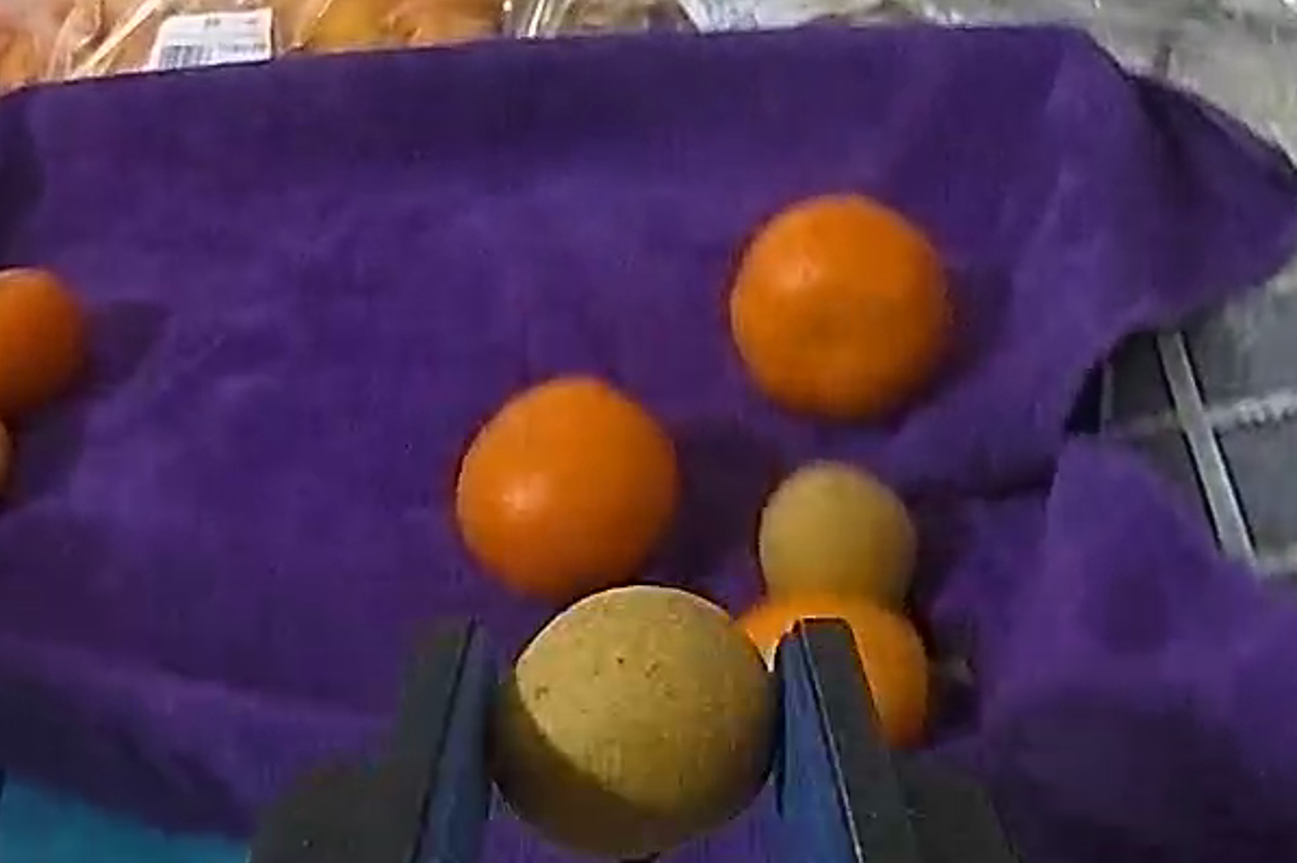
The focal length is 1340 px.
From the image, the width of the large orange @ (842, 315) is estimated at 41 mm.
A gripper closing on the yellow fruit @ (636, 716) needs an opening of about 24 mm.
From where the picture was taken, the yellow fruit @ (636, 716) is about 107 mm away.
